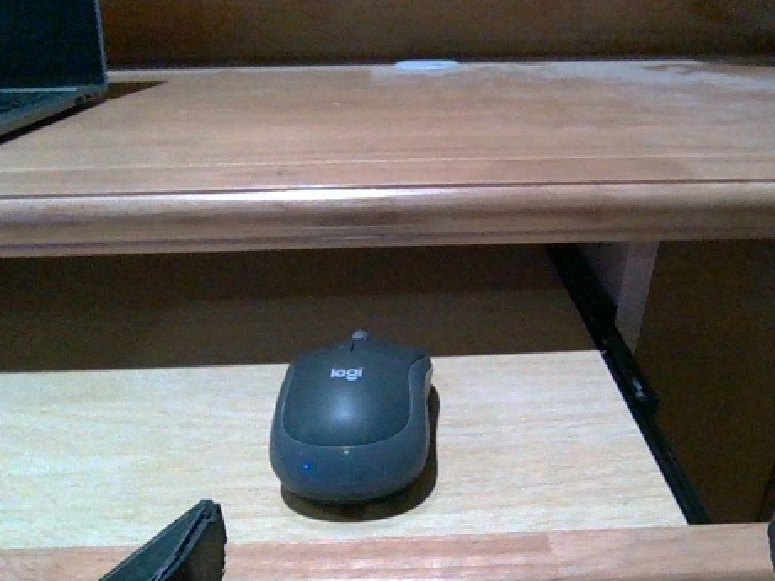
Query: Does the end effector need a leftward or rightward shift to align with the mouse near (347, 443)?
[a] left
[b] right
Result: a
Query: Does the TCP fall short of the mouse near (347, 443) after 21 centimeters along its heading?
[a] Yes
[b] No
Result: b
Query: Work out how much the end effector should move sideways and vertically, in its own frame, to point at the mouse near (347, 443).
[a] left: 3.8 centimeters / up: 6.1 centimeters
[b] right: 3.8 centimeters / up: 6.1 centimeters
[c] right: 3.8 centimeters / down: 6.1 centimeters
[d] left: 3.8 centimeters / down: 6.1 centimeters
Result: d
